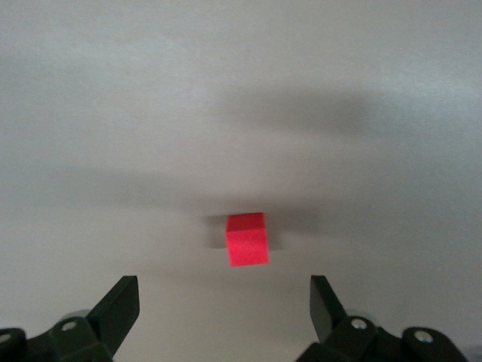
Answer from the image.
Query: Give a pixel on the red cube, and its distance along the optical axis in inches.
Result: <247, 240>, 9.6 in
